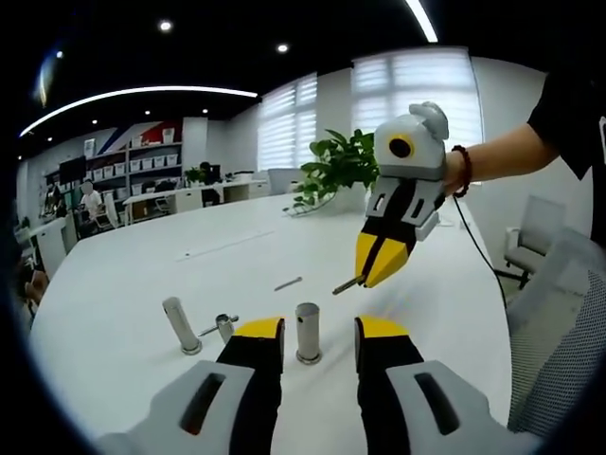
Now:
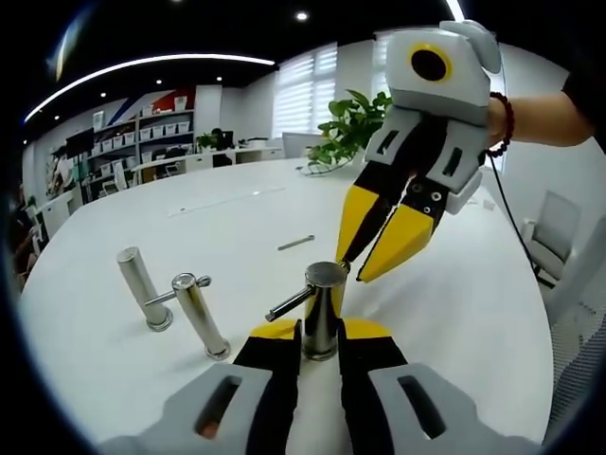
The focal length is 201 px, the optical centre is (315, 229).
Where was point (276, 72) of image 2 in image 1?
[259, 104]
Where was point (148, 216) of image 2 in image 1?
[156, 259]
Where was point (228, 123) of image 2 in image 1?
[215, 156]
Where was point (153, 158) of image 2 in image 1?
[143, 191]
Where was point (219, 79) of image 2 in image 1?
[205, 111]
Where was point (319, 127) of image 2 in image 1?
[302, 167]
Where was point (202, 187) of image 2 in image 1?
[199, 230]
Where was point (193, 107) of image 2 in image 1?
[181, 140]
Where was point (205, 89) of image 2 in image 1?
[192, 121]
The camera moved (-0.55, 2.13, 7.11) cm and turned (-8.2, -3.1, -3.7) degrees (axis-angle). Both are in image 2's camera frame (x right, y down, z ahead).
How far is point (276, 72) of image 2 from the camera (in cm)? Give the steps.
Same point in image 1: (259, 104)
Lens distortion: too large to triangulate
Depth by eye ~ 368.3 cm
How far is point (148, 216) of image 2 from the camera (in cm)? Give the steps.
Same point in image 1: (156, 259)
Lens distortion: too large to triangulate
Depth by eye ~ 30.8 cm
